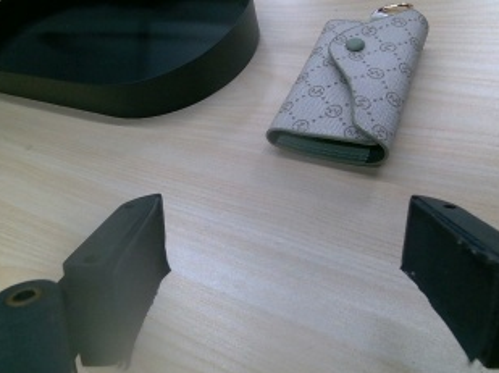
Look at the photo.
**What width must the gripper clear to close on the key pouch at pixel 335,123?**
Approximately 6.0 centimetres.

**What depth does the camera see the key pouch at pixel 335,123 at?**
Approximately 17.6 centimetres.

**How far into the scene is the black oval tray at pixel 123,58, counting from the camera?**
Approximately 29.2 centimetres.

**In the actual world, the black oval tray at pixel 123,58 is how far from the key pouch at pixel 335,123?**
Approximately 20.4 centimetres.

